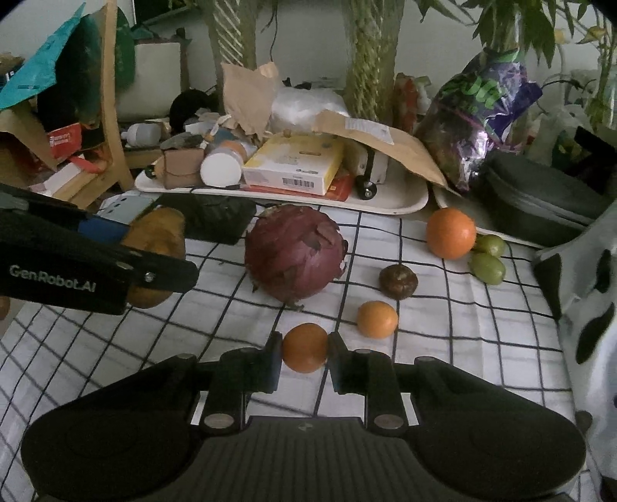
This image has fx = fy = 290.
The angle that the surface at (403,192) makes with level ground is 13 deg.
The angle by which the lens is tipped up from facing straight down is 47 deg.
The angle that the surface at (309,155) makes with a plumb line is 84 deg.
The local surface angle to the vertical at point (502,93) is 14 deg.
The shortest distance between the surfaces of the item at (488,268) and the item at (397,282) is 70 millimetres.
